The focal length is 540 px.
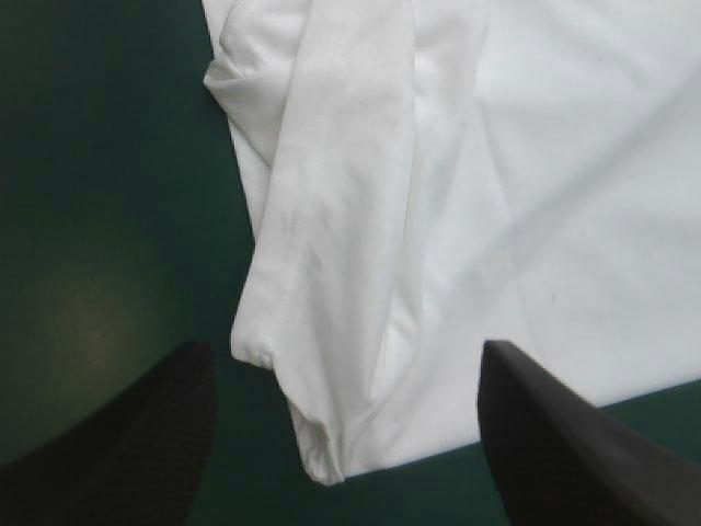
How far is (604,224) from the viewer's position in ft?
0.94

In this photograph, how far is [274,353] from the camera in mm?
266

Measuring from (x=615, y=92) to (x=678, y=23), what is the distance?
49 mm

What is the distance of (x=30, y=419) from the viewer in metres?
0.27

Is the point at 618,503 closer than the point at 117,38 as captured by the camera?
Yes

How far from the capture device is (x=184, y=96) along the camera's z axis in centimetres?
27.0

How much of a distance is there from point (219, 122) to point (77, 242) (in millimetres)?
91

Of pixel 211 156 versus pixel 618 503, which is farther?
pixel 211 156

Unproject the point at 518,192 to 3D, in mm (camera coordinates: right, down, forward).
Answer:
(90, -23, 282)

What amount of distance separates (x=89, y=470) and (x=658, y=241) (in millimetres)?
297

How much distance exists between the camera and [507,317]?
11.17 inches

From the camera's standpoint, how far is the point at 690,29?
28.6cm

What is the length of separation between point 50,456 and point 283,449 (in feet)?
0.72

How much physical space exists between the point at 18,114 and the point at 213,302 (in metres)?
0.13

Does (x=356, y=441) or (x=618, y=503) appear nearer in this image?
(x=618, y=503)

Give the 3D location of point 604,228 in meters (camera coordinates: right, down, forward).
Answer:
(0.135, -0.004, 0.287)

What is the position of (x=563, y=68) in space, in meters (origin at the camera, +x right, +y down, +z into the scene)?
(0.113, -0.087, 0.284)

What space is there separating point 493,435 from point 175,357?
65 mm

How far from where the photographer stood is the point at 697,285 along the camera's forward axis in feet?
0.96

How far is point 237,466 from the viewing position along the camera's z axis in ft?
0.91

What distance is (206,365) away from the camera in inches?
4.35
